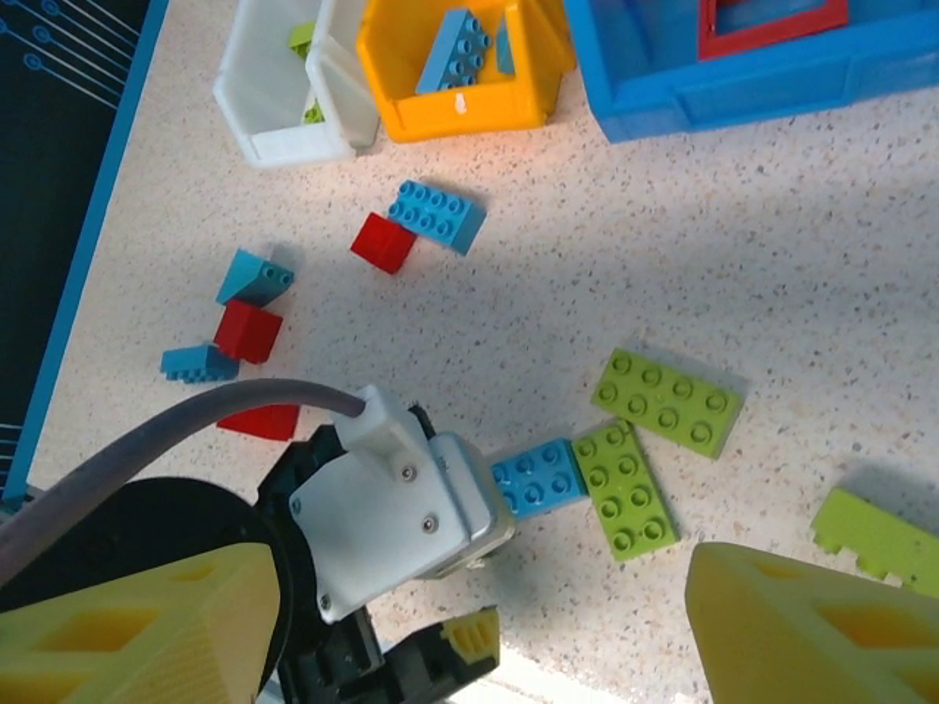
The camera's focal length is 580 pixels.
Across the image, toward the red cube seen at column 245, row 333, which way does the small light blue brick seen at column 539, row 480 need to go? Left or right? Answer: left
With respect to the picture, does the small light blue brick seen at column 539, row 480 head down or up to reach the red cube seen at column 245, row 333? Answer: up
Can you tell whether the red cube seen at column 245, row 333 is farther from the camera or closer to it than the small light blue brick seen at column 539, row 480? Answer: farther
